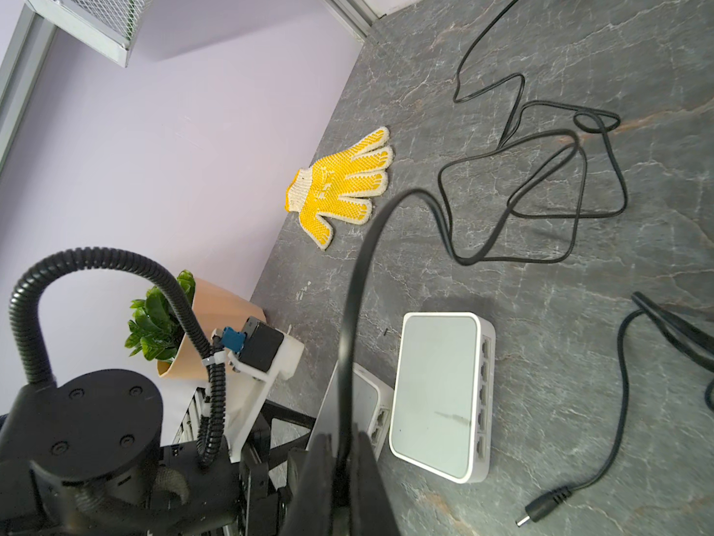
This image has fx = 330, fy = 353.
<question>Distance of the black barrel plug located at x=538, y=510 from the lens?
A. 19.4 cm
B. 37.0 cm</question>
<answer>A</answer>
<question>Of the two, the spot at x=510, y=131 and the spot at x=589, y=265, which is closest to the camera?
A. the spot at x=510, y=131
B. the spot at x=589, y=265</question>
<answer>B</answer>
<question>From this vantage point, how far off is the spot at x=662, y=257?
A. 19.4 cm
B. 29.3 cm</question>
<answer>A</answer>
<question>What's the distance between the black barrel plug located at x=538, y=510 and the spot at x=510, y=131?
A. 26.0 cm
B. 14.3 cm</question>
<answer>A</answer>
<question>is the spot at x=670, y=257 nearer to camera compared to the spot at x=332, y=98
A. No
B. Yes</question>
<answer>B</answer>
